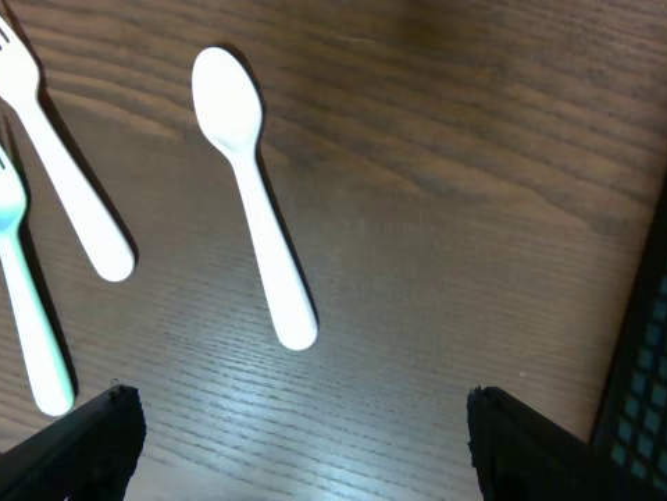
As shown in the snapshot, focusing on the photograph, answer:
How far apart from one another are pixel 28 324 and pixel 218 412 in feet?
0.377

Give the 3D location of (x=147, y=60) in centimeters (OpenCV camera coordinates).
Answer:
(-9.8, -10.1, 23.2)

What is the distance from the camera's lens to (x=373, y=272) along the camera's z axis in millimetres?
245

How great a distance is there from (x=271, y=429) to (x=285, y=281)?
85mm

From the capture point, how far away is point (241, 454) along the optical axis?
251mm

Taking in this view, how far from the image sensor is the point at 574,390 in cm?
25.4

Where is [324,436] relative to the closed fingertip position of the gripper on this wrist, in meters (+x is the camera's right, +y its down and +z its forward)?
(0.003, 0.070, 0.157)

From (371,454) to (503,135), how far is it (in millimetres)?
187

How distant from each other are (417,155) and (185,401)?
185mm

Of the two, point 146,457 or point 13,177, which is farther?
point 146,457

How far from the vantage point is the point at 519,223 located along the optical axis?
9.66 inches

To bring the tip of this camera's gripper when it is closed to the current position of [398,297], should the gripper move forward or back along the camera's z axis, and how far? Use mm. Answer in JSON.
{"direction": "forward", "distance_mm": 152}

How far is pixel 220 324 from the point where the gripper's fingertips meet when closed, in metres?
0.160

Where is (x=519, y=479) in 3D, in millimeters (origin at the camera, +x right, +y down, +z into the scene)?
(32, 40, 80)

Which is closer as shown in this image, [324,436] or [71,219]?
[71,219]

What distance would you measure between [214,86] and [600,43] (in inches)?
7.81

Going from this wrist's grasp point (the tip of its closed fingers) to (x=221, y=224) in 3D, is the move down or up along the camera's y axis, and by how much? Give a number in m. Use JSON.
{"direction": "up", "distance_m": 0.048}

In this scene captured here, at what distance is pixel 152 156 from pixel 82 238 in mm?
58

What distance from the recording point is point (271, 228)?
0.236 metres

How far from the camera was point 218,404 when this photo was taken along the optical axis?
0.248 metres

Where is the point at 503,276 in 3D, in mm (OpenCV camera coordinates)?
(90, 14, 248)

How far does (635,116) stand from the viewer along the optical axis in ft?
0.796

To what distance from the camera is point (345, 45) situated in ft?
0.770

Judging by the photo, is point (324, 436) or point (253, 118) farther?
point (324, 436)

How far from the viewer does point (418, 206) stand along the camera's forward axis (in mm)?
243
